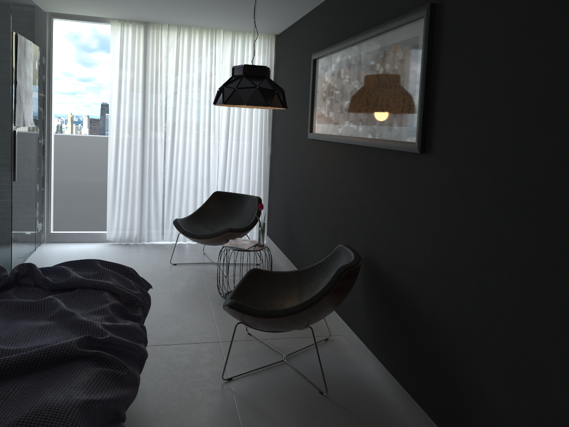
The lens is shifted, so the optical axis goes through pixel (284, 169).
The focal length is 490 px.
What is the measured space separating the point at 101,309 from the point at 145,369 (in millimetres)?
792

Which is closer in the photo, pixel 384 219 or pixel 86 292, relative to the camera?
pixel 86 292

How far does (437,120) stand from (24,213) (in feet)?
13.0

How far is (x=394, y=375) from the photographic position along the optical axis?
2.67m

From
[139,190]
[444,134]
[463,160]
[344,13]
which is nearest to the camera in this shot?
[463,160]

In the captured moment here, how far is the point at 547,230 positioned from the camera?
1.65m

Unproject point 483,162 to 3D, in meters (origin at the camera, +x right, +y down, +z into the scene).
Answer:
(0.81, -0.03, 1.99)

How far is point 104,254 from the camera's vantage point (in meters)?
5.10

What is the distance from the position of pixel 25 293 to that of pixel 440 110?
2224mm

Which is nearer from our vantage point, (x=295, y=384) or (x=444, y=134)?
(x=444, y=134)

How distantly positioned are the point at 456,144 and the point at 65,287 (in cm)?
198

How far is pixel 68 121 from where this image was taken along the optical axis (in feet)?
17.8

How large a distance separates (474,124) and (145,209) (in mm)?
4355

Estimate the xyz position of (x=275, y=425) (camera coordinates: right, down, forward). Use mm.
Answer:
(-41, 1229, 2359)

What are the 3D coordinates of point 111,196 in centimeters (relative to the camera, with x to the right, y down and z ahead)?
(-195, 30, 553)

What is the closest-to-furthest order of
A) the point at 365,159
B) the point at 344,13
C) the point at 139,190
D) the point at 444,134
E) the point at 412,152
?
the point at 444,134 < the point at 412,152 < the point at 365,159 < the point at 344,13 < the point at 139,190

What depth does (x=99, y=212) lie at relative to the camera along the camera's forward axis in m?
5.61

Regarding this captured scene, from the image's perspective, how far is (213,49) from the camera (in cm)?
559

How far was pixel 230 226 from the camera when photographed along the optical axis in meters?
5.11

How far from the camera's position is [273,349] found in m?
3.15

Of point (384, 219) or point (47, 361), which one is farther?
point (384, 219)

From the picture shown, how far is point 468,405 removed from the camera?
204cm

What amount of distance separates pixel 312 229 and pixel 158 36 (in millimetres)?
2846
